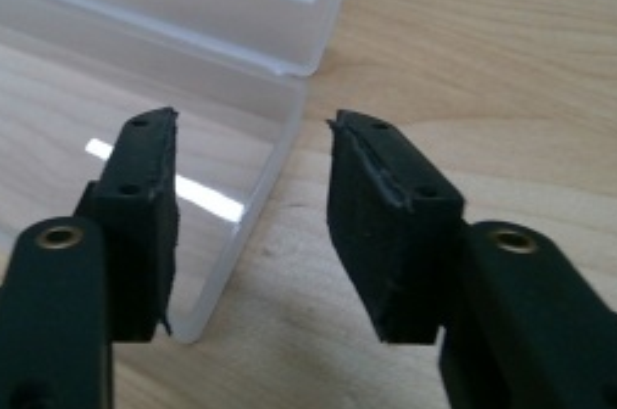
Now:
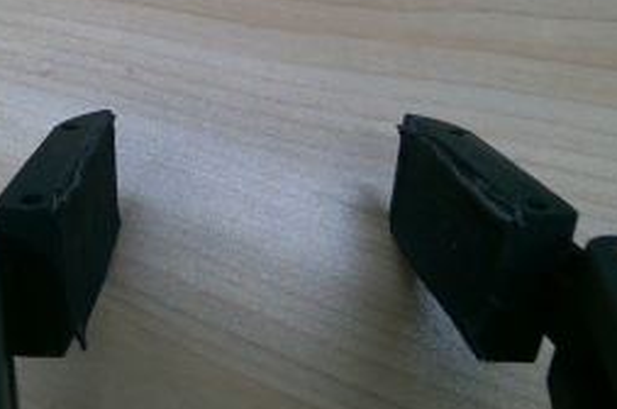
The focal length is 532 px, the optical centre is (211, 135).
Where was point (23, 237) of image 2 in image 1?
on the gripper
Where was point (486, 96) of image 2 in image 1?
out of view
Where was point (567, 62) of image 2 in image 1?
out of view
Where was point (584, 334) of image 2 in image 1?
on the gripper
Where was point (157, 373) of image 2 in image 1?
out of view
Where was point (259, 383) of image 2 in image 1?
out of view
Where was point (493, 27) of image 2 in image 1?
out of view
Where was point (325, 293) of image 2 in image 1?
out of view
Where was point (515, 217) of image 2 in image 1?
on the gripper
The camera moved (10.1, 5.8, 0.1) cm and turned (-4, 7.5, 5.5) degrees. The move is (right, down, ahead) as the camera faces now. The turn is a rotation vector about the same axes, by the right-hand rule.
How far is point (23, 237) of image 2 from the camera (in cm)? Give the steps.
In image 1: it moves with the camera, so can't triangulate
Depth: about 6.6 cm
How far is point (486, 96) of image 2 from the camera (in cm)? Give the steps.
In image 1: out of view, so can't triangulate
Depth: about 12.2 cm
